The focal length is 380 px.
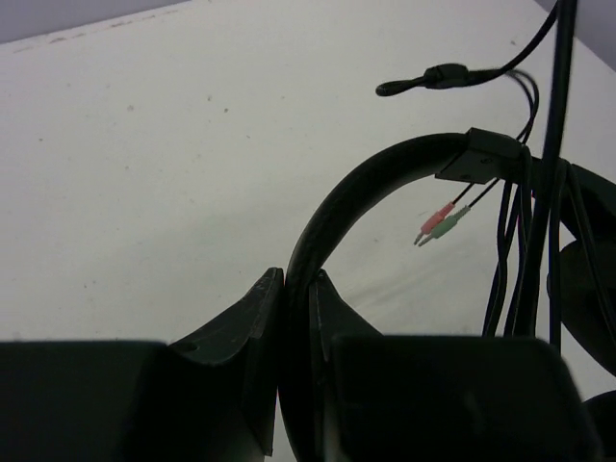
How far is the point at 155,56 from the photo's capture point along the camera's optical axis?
463mm

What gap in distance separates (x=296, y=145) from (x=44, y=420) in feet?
1.34

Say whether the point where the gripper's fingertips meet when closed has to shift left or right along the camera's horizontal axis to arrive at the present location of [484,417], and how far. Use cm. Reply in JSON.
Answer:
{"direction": "right", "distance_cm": 2.0}

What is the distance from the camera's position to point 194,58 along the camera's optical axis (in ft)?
1.53

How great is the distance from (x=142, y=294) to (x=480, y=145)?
0.984 feet

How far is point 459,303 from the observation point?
0.36 meters

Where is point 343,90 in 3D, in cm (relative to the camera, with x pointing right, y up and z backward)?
(4.0, 18.0, -46.6)

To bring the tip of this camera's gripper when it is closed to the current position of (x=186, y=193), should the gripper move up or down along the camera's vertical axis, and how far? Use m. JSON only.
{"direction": "up", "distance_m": 0.059}

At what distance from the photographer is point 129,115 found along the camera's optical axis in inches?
16.57

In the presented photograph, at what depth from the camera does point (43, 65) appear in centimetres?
44.1

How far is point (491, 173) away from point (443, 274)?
0.22 metres

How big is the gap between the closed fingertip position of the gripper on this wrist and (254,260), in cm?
21.5

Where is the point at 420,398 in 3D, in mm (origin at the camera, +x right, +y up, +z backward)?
(9, -13, -31)

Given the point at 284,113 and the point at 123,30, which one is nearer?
the point at 284,113

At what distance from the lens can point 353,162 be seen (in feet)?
1.38

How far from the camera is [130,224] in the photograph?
36.4 cm

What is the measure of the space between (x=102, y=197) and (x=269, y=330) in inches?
13.54

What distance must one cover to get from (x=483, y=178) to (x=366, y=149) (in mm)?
269

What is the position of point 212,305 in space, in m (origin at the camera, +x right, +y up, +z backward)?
(-0.088, -0.062, -0.337)

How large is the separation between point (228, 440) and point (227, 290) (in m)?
0.29

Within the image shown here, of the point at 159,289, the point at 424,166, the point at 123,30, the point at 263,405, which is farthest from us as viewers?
the point at 123,30

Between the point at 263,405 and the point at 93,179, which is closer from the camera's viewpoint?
the point at 263,405

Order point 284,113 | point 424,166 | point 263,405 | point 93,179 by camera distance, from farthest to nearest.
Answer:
point 284,113, point 93,179, point 424,166, point 263,405

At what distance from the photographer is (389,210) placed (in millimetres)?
397

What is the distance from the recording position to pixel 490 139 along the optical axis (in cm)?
15.4

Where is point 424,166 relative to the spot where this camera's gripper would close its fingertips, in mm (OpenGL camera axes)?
(51, 44, 1)
